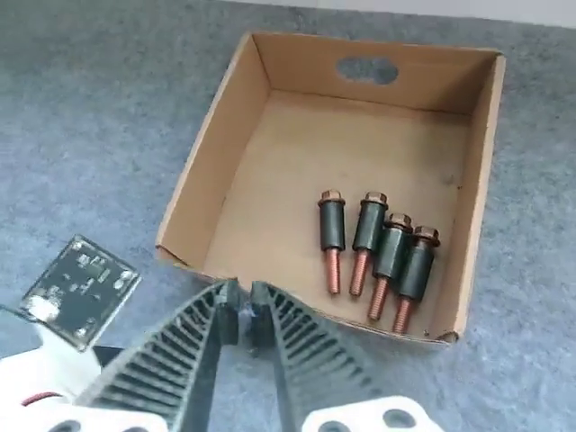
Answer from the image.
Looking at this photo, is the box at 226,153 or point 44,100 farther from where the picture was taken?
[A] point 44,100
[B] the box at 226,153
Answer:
[A] point 44,100
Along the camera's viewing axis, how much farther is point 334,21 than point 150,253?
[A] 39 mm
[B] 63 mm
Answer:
[B] 63 mm
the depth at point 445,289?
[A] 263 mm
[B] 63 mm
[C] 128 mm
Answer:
[A] 263 mm
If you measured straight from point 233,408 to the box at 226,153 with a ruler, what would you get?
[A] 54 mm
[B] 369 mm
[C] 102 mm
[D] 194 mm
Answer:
[D] 194 mm
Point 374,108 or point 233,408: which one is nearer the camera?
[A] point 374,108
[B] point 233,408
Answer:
[B] point 233,408
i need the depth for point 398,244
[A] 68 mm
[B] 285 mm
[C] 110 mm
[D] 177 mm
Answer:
[B] 285 mm
